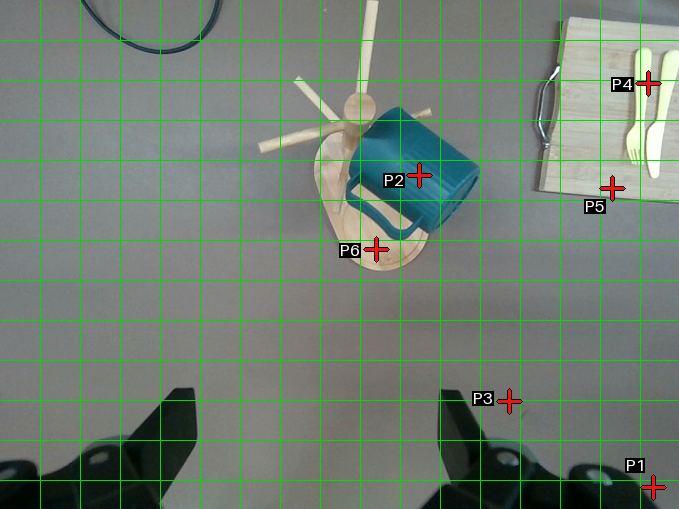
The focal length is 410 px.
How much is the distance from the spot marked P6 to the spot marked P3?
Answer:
About 13.1 inches, straight-line.
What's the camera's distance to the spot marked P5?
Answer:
Approximately 23.6 inches.
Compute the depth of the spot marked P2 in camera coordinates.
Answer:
It's 14.1 inches away.
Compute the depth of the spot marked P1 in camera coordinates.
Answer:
About 27.1 inches from the camera.
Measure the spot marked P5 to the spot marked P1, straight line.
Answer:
My estimate is 20.2 inches.
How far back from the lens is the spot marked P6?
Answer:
Roughly 24.1 inches.
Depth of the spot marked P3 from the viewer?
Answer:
Looks like 26.1 inches.
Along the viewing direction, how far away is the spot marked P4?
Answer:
It's about 22.7 inches away.
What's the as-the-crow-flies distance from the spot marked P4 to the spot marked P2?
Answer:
Around 18.1 inches, point to point.
